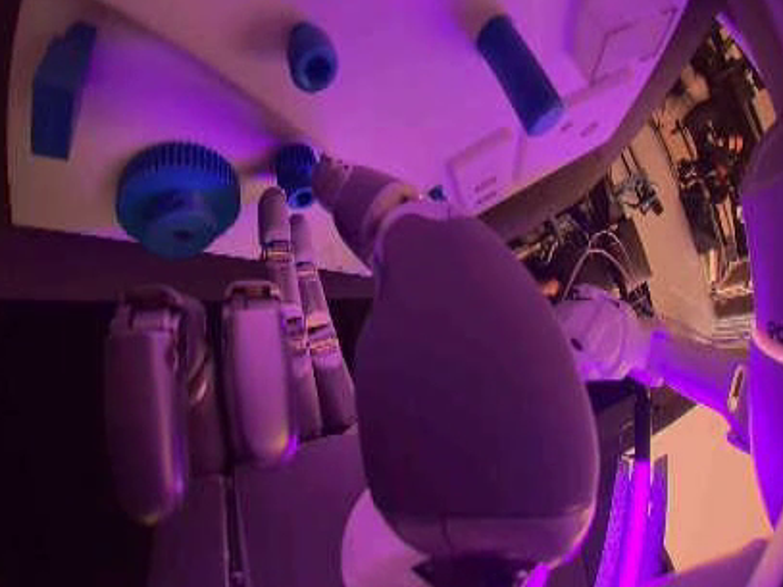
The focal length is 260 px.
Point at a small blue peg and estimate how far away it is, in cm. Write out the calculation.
Pixel: (312, 58)
Opposite edges: (308, 24), (316, 91)
Size in the image = sqrt((316 - 308)**2 + (91 - 24)**2) = 67 px
True size ~ 1.6 cm
Depth = focal length * true size / size in the image = 260 * 1.6 / 67 = 6.2 cm
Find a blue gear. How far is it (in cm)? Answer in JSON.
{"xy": [179, 193], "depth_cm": 8.9}
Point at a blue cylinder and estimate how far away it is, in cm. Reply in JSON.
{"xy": [518, 72], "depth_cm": 6.9}
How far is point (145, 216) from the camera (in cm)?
8.6
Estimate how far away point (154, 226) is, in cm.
8.8
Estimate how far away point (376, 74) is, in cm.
8.5
